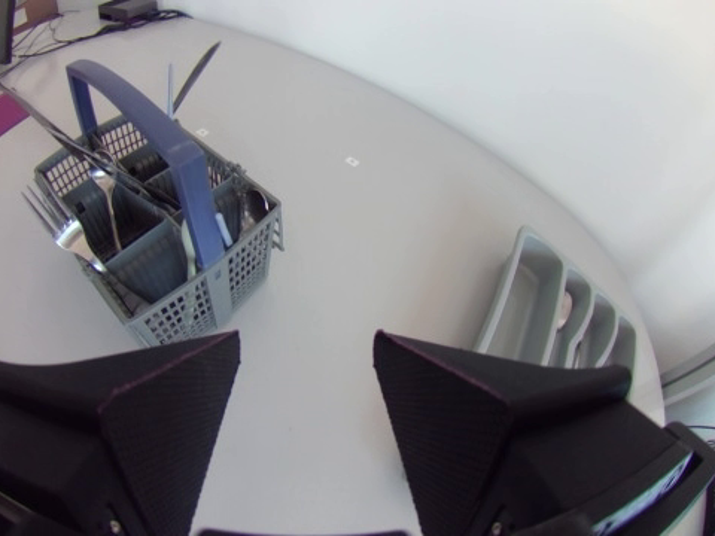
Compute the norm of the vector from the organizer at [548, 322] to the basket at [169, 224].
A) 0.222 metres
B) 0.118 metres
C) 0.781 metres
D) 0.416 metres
D) 0.416 metres
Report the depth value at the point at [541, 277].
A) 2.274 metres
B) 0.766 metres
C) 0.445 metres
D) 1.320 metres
C) 0.445 metres
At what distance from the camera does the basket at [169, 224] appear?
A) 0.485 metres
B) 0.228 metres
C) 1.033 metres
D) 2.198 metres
B) 0.228 metres
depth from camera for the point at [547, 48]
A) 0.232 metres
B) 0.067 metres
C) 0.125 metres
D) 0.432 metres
D) 0.432 metres
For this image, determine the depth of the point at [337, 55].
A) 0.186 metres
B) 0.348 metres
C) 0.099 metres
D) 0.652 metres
D) 0.652 metres
